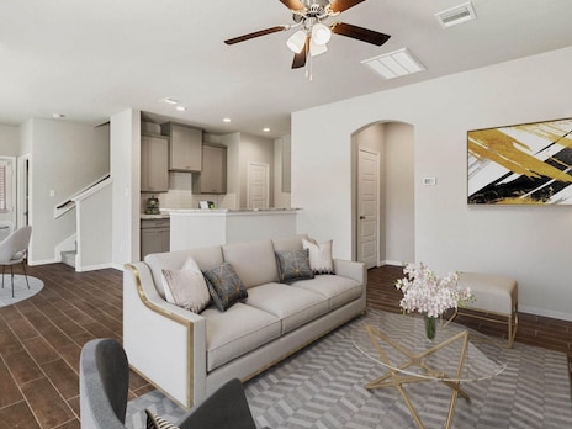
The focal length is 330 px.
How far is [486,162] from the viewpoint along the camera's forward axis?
3965mm

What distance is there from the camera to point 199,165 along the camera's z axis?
6.75m

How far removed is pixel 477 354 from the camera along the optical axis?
196 centimetres

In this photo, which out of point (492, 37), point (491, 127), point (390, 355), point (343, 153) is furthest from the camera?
point (343, 153)

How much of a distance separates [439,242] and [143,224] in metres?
4.58

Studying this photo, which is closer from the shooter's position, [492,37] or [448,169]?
[492,37]

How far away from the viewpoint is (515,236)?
12.7 ft

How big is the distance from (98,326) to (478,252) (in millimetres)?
4235

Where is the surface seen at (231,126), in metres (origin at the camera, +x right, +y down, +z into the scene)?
(-1.14, -1.80, 6.62)

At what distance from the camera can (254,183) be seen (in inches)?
301

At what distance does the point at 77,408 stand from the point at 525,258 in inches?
171

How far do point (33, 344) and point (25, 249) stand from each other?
2.11 m

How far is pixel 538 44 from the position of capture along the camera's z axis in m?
3.42

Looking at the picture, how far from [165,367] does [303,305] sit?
1.12m

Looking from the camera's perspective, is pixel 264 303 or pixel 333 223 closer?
pixel 264 303

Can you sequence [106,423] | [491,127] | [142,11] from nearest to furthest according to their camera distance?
1. [106,423]
2. [142,11]
3. [491,127]

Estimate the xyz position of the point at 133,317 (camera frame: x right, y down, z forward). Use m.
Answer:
(-1.07, 0.72, 2.24)

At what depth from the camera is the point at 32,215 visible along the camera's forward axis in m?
5.67

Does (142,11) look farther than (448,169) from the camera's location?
No

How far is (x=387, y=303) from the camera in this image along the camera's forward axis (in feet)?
13.2

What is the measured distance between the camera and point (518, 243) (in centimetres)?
387

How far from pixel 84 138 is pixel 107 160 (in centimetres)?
64

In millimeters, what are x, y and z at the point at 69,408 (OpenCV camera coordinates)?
(-1293, 1154, 1894)
